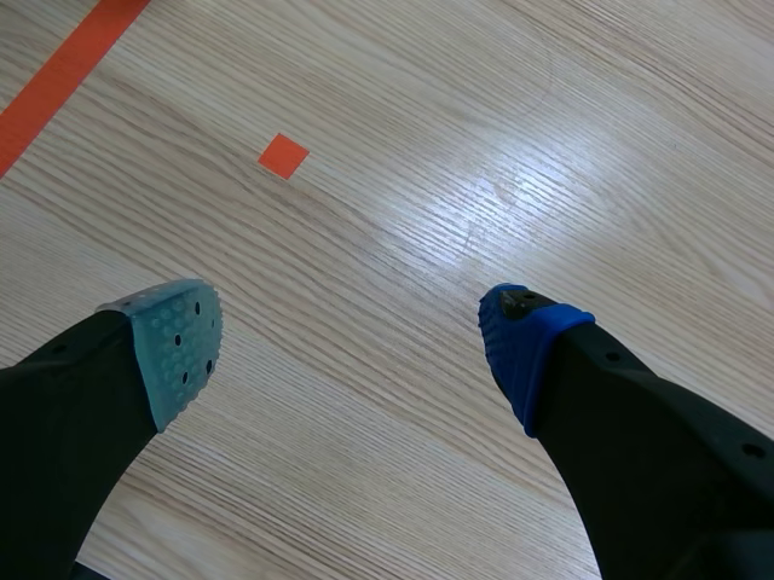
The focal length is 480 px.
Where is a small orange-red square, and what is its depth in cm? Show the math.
Position in the image: (283, 156)
Opposite edges: (272, 172), (293, 142)
Size in pixels = sqrt((293 - 272)^2 + (172 - 142)^2) = 37 px
True size ≈ 2.0 cm
Distance = focal length * true size / size in pixels = 480 * 2.0 / 37 = 25.9 cm
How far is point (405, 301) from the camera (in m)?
0.253
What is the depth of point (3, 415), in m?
0.066
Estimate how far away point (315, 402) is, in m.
0.235
